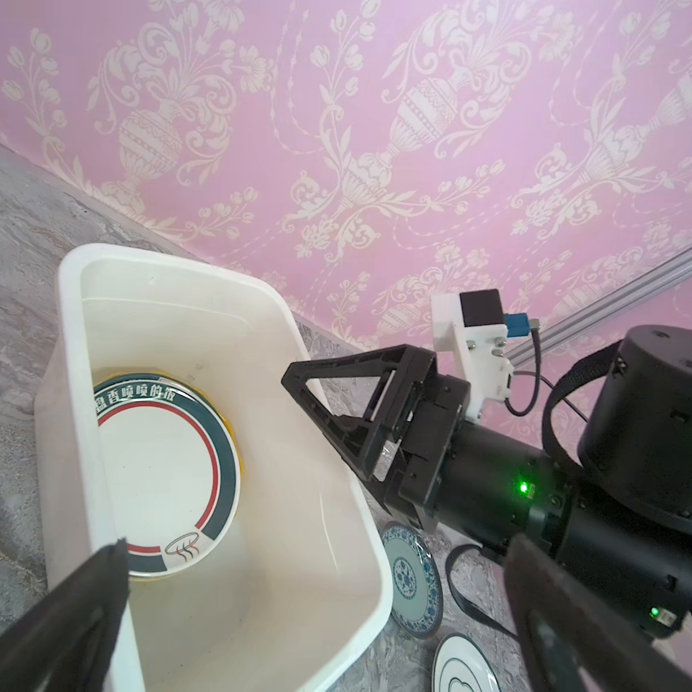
Best lateral move for the gripper to line up with the white dark-rimmed plate at [169, 450]: left.
Considering only the image's vertical axis, the way the white dark-rimmed plate at [169, 450] lies from the white plastic bin at [277, 611] is up.
Left/right direction to push the white dark-rimmed plate at [169, 450] to the white plastic bin at [277, 611]: right.
